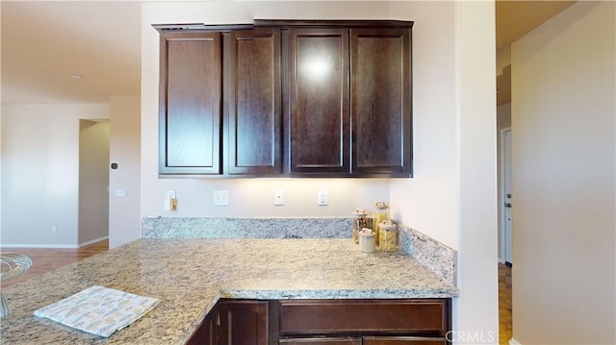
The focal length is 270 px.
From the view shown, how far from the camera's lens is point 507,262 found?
408 cm

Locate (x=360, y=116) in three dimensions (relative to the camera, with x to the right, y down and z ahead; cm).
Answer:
(31, -33, 160)

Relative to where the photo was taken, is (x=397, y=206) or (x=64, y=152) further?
(x=64, y=152)

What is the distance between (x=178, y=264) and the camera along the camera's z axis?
1.41 meters

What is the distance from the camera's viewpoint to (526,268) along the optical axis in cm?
205

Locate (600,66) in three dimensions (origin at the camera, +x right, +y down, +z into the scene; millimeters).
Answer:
(1719, -623, 1568)

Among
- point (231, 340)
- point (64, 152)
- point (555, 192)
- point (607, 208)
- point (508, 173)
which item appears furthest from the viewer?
point (64, 152)

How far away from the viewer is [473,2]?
114 centimetres

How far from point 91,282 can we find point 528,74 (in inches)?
119

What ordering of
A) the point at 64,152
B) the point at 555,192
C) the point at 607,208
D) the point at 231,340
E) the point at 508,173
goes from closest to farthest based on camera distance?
the point at 231,340 → the point at 607,208 → the point at 555,192 → the point at 508,173 → the point at 64,152

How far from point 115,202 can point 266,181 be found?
12.3ft

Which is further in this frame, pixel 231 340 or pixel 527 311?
pixel 527 311

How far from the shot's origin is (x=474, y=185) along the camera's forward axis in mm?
1138

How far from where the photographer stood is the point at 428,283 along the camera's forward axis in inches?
46.9

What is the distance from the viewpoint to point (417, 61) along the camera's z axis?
5.06 ft

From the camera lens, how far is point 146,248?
170 cm

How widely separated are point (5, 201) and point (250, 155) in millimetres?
6262

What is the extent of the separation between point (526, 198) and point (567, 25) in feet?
3.97

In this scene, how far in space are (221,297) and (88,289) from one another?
20.6 inches

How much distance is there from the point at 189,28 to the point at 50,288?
1.52 meters

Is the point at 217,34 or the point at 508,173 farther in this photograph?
the point at 508,173

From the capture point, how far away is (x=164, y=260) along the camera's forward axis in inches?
57.9

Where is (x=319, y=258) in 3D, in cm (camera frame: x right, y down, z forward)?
(6, 49, 151)
